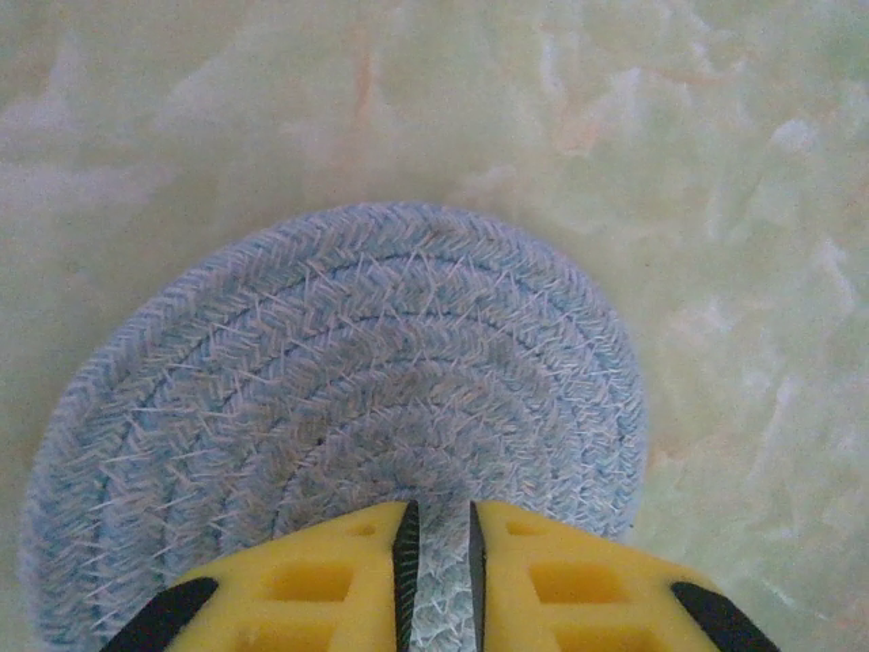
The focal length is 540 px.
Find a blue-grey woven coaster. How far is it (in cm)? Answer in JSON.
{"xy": [360, 356], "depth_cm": 8.3}
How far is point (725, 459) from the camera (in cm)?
13.3
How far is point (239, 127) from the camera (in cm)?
7.5
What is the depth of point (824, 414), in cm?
14.4
